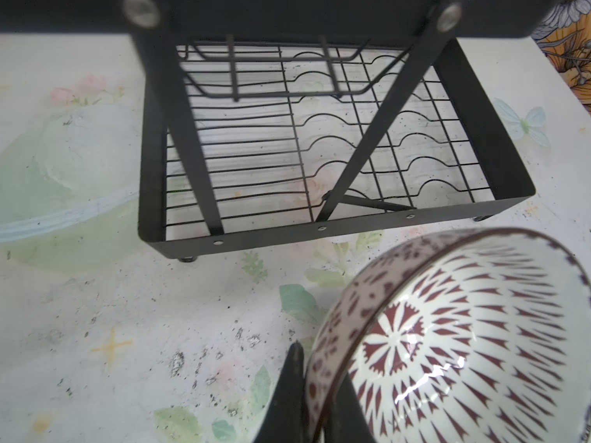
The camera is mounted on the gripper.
Taking the spot at <197, 385> as the reference, how far behind it is the spot at <471, 199> in depth in centimeters? Use a full sentence. -> The depth offset of the spot at <471, 199> relative to the spot at <197, 385> is 7.4 centimeters.
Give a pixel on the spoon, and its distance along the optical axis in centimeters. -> This image doesn't seem to have a spoon in it.
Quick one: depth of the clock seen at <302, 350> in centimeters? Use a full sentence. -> No clock in view, so I can't say.
Tell me if the bowl seen at <456, 348> is beyond 20 centimeters from the camera. (Y/N) -> N
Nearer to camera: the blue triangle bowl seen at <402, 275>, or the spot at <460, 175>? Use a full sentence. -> I can't tell, because I don't see any blue triangle bowl.
